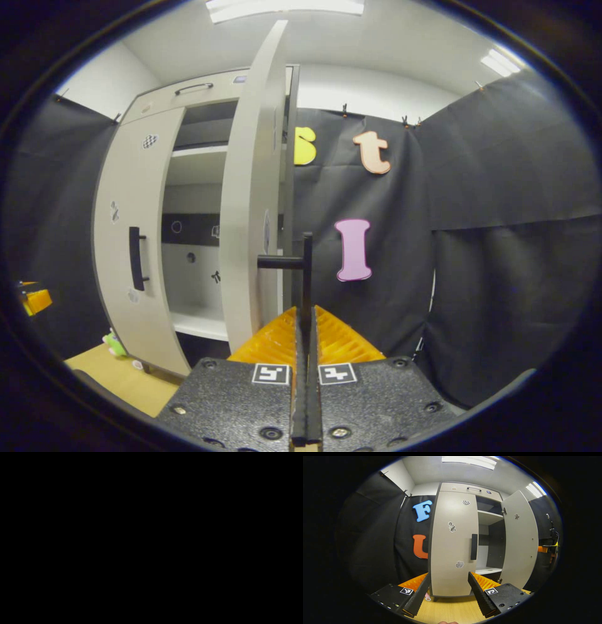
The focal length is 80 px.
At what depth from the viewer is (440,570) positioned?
0.353 meters

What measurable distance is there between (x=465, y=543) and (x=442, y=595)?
1.304 ft

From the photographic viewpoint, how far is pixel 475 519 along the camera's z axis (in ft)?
1.240

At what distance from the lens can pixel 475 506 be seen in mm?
385

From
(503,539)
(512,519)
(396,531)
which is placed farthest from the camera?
(396,531)

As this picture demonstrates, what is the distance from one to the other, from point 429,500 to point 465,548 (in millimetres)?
906

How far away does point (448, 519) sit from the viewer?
36.5 centimetres

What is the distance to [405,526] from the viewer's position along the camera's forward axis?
30.27 inches

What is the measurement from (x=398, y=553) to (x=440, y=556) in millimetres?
715

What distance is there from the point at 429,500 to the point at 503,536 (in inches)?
38.61

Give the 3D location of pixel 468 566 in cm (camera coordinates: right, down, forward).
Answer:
(8.5, 14.9, 36.4)

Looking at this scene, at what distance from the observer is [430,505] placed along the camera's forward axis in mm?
836

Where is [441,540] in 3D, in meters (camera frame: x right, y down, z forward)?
(-0.050, -0.006, 0.358)

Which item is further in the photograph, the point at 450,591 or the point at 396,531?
the point at 396,531

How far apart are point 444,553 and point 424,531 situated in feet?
1.899

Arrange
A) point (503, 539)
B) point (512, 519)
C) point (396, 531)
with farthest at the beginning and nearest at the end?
point (396, 531)
point (503, 539)
point (512, 519)

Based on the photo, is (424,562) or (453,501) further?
(424,562)

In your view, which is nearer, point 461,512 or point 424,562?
point 461,512

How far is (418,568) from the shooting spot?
0.800 metres

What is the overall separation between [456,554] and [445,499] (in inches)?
14.24

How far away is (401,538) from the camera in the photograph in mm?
751

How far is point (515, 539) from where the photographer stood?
0.327 m

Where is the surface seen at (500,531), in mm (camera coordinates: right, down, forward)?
(369, -89, 483)
